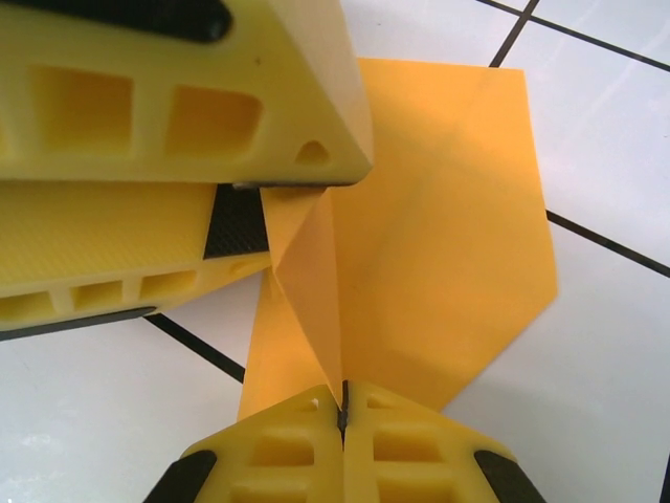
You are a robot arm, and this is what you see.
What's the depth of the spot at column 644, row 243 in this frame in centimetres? 14.1cm
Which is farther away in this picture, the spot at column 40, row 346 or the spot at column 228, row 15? the spot at column 40, row 346
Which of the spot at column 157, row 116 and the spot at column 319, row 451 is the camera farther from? the spot at column 319, row 451
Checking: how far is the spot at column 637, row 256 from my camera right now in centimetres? 13.9cm
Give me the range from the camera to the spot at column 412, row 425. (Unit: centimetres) 7.0cm
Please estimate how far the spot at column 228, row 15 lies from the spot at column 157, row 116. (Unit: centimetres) 1.3cm
